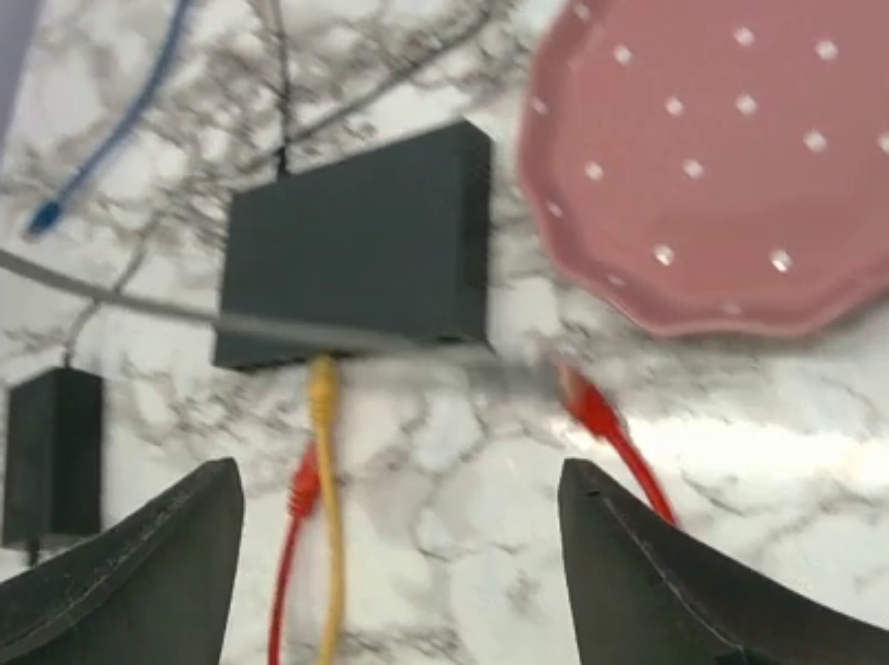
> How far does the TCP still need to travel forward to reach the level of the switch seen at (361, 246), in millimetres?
It's 227 mm.
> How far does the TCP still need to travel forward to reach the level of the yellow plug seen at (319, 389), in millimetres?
It's 181 mm.
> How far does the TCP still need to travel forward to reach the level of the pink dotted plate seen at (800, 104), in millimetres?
It's 194 mm.
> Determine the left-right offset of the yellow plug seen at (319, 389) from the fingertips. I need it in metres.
Estimate: 0.047 m to the left.
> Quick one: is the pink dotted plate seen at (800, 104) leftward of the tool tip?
no
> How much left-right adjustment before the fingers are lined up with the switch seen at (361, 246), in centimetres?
Just about 2.6 cm to the left.
